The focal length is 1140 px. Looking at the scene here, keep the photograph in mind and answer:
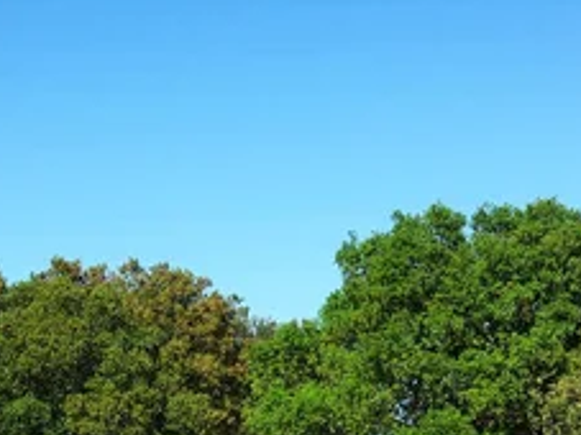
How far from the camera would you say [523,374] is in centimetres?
3482

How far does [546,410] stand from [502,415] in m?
1.53

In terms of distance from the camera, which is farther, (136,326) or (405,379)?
(136,326)

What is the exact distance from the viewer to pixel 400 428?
3647 centimetres

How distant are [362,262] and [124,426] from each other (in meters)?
10.5

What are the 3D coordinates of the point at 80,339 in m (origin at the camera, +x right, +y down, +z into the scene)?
(-7.71, 4.49, 41.95)

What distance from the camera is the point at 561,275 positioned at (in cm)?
3679

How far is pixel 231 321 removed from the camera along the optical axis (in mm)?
65899

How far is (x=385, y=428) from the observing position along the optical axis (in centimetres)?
3719

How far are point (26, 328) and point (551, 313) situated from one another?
18970 mm

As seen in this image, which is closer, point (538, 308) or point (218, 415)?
point (538, 308)

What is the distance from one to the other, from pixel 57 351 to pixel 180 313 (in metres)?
21.2

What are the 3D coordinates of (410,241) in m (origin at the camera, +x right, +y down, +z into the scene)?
(4.09, 0.84, 38.79)

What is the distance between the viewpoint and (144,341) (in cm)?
4394

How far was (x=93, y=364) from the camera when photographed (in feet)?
141

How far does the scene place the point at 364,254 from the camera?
4051 cm

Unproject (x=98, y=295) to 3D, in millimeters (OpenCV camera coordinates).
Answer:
(-7391, 3033, 44108)

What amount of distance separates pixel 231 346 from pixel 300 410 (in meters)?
25.4

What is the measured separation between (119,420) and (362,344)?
9.63 meters

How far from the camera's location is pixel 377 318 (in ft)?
124
